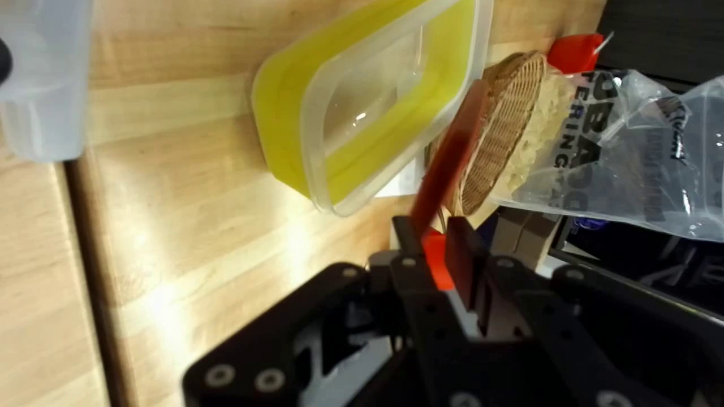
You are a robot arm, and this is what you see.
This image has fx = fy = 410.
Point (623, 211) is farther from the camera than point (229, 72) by 387 mm.
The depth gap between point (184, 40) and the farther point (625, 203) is 413 mm.
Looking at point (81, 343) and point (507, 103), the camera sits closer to point (81, 343).
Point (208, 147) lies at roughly 257 mm from the camera.
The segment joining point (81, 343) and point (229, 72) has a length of 178 mm.
